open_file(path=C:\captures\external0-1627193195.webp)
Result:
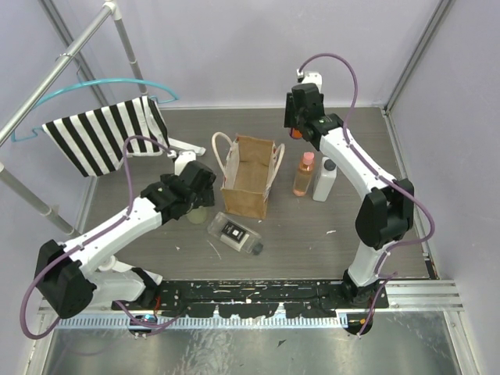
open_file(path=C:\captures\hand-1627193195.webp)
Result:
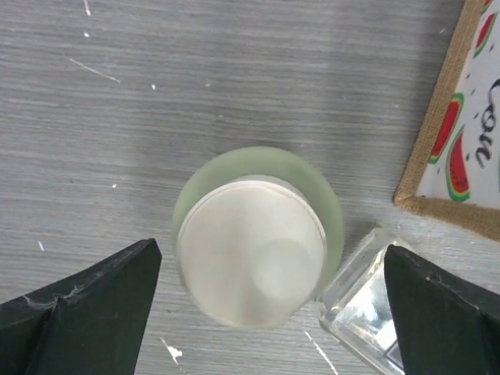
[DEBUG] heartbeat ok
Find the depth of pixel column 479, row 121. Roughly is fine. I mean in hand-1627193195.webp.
I'd say 191 mm.
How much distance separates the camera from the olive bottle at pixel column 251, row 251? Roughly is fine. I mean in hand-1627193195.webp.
Somewhere near 120 mm.
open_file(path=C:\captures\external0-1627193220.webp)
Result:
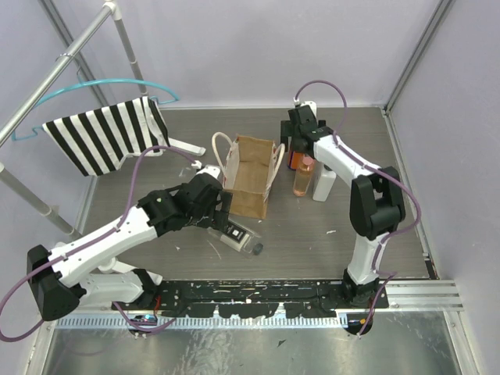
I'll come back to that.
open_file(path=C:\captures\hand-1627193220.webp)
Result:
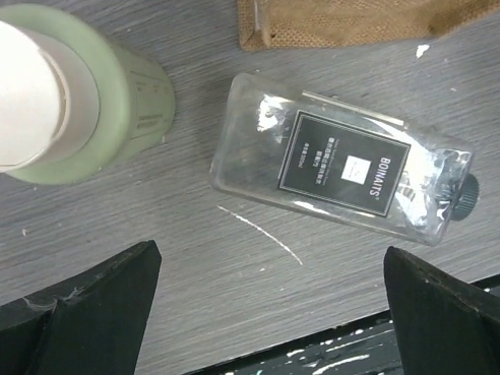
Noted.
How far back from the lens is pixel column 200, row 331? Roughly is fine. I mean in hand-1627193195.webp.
287 mm from the camera.
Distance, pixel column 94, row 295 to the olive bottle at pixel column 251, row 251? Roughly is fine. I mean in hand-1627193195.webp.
Around 45 mm.
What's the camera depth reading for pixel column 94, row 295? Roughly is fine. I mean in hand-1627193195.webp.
Looks like 99 mm.
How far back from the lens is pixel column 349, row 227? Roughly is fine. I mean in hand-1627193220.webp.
The camera is 303 mm from pixel column 349, row 227.
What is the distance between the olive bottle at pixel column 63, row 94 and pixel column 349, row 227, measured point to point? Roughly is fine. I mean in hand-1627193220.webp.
Around 227 mm, point to point.
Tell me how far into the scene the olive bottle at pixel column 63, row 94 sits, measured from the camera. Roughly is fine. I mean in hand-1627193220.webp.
Somewhere near 132 mm.
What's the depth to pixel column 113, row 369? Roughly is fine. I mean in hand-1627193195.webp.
I'd estimate 110 mm.
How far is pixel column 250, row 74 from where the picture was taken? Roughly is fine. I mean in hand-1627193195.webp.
271 mm.
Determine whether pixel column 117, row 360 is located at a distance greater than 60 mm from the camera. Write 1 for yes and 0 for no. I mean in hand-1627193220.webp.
1
